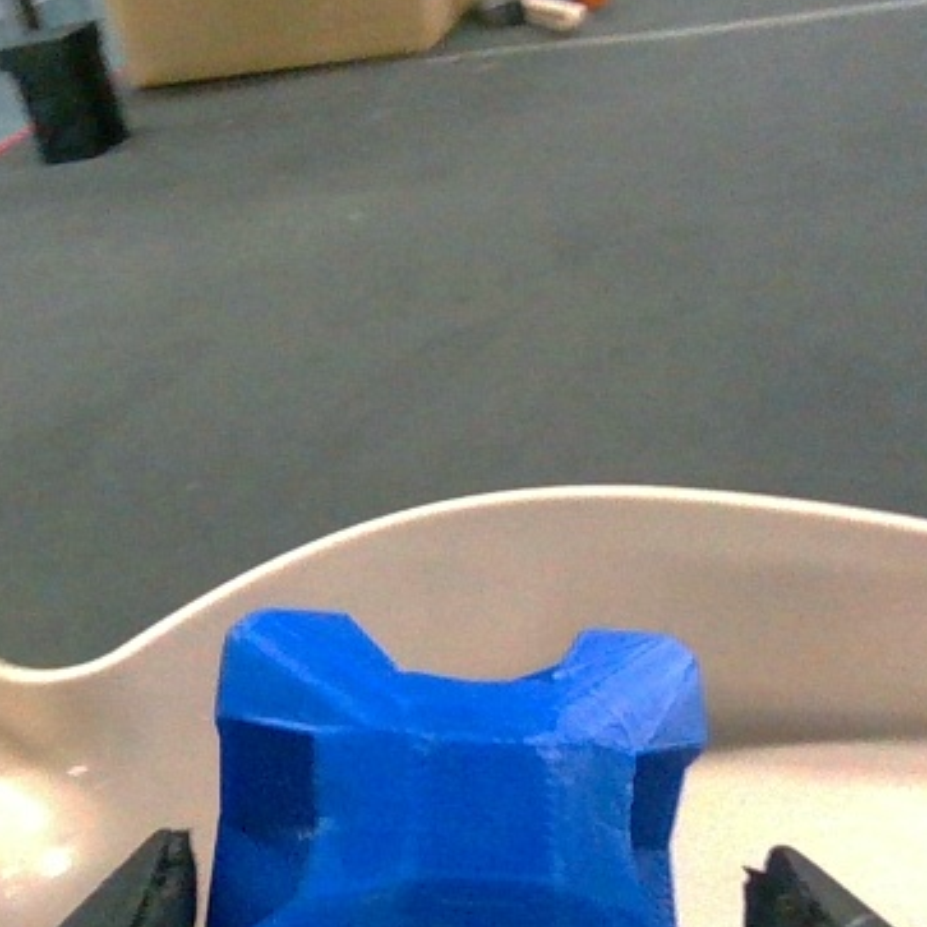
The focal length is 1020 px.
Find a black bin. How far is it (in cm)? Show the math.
Location: (62, 88)
Edge pixels: (24, 106), (112, 79)
Apparent span = √((112 - 24)² + (106 - 79)²) = 92 px
Real span ≈ 11.8 cm
Depth = focal length × real span / apparent span = 1020 × 11.8 / 92 = 130.8 cm
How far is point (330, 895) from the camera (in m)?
0.076
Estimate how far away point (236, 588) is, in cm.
19.4
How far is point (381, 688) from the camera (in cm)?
8.7
